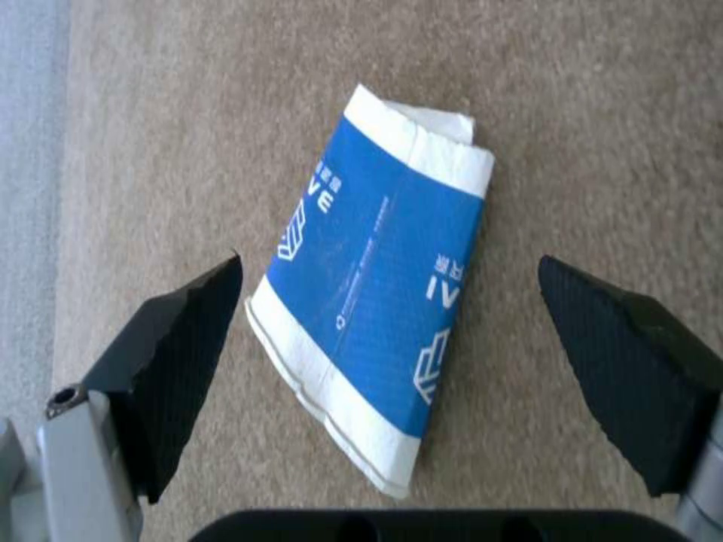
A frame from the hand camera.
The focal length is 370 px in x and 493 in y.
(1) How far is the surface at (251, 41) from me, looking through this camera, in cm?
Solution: 27.8cm
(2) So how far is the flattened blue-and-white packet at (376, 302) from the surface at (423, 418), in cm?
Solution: 4.3cm
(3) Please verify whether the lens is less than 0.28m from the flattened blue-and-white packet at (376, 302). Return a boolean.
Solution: true
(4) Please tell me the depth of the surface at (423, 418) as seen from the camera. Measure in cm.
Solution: 14.9cm
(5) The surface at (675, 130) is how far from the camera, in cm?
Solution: 11.5cm
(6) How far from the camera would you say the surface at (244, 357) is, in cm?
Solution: 23.9cm
